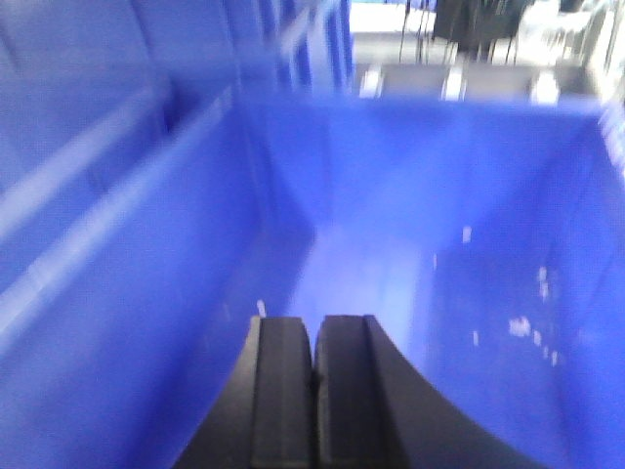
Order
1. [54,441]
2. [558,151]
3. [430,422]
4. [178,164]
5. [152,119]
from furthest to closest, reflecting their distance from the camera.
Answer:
[152,119] → [558,151] → [178,164] → [54,441] → [430,422]

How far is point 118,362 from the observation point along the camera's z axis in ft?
1.080

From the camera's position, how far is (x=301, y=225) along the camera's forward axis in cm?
54.2

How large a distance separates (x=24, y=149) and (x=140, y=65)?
7.63 inches

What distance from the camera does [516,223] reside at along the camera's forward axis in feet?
1.530

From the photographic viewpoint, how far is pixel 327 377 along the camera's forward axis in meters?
0.091

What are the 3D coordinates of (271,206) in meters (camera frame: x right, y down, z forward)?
(-0.045, -0.012, 0.539)

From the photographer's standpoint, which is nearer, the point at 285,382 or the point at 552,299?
the point at 285,382

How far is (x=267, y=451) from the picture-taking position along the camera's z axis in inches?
2.89

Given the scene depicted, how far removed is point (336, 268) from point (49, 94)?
362mm

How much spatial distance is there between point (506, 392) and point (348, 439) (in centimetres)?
35.1

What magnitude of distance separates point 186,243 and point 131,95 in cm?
19.8

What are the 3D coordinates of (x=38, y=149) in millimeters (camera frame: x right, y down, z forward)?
(-321, -79, 574)

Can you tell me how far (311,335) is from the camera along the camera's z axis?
457mm

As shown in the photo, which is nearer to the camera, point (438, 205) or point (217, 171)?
point (217, 171)

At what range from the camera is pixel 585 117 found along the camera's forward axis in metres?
0.397

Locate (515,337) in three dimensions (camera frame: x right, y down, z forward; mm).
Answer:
(174, 103, 418)

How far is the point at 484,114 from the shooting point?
417mm

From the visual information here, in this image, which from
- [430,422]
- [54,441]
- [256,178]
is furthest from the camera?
[256,178]

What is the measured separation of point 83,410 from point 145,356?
6.2 centimetres

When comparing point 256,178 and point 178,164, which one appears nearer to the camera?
point 178,164

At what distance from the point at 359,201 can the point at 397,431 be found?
0.432 meters

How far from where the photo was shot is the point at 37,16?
512 millimetres
